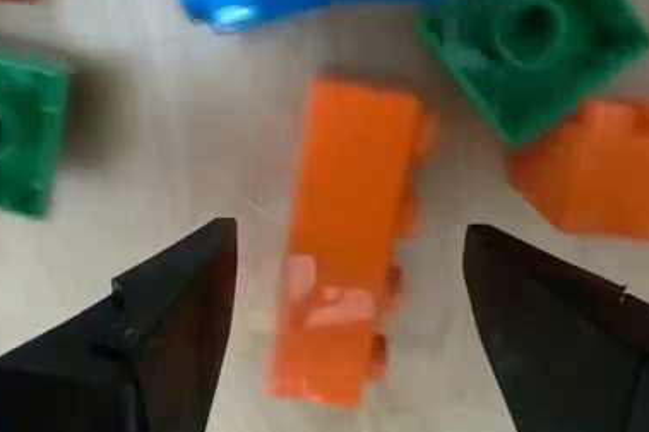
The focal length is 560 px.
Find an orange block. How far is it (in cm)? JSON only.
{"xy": [345, 261], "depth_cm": 10.3}
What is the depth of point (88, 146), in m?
0.132
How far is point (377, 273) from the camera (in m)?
0.103
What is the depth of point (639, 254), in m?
0.134
